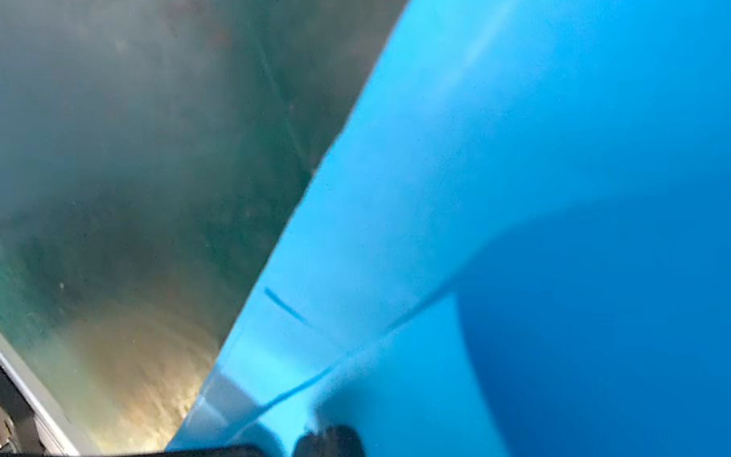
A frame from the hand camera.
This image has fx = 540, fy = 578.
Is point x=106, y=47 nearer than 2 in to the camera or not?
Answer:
nope
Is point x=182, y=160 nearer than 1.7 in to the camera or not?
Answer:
nope
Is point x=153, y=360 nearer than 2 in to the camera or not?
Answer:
nope
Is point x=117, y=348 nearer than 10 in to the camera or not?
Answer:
yep
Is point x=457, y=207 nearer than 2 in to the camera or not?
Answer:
nope
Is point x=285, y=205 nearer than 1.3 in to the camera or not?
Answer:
nope
